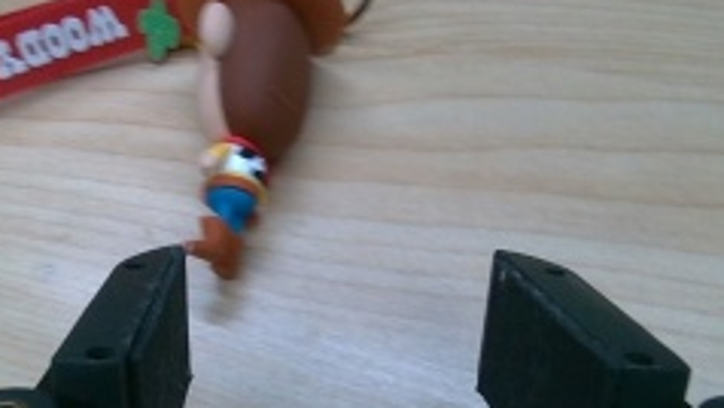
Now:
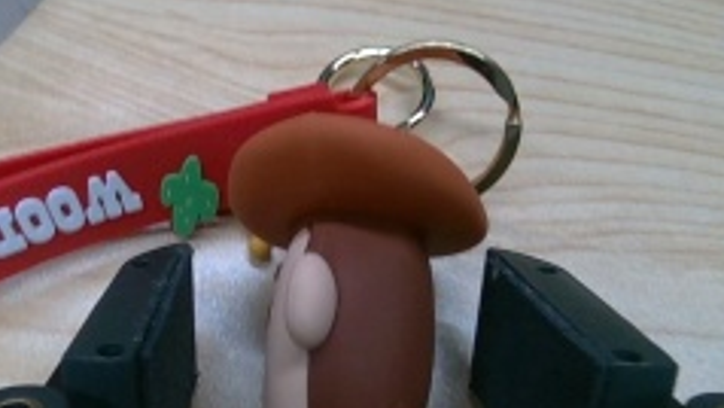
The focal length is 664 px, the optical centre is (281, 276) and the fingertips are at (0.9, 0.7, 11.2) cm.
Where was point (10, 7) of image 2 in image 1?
out of view
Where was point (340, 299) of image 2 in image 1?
[238, 30]
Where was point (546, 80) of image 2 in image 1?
out of view
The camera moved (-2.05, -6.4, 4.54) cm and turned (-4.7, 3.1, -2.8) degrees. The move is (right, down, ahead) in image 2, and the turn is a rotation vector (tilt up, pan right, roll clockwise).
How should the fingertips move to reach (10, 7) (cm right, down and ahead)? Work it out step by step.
Same point in image 1: out of view, so can't triangulate
Depth by eye ≈ 14.0 cm
Right of the camera = (x − centre x) × depth ÷ focal length = (10 − 281) × 14.0 ÷ 664 = -5.7 cm
Down from the camera = (y − centre y) × depth ÷ focal length = (7 − 276) × 14.0 ÷ 664 = -5.7 cm
Offset = (right, down, depth) − fingertips = (-5.7, -5.7, 14.0) − (0.9, 0.7, 11.2) = (-6.6, -6.4, 2.8) cm
Between the fingers? no
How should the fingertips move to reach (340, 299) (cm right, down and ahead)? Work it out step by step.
Same point in image 1: (238, 30)
Lens distortion: small
Without the rotation = (238, 30) rotated by (4.7, -3.1, 2.8) degrees = (214, -38)
Disparity in y = -38 − 299 = -337 px
Pixels from centre = -38 − 276 = -314 px
Depth = (focal length × move down − pixels from centre × move ahead) ÷ disparity = (664 × (-6.4) − (-314) × 4.54) ÷ (-337) = (-4249.6 − (-1425.56)) ÷ (-337) = -2824.04 ÷ (-337) = 8.4 cm
Right of the camera = (x − centre x) × depth ÷ focal length = (340 − 281) × 8.4 ÷ 664 = 0.7 cm
Down from the camera = (y − centre y) × depth ÷ focal length = (299 − 276) × 8.4 ÷ 664 = 0.3 cm
Offset = (right, down, depth) − fingertips = (0.7, 0.3, 8.4) − (0.9, 0.7, 11.2) = (-0.2, -0.4, -2.8) cm
Between the fingers? maybe
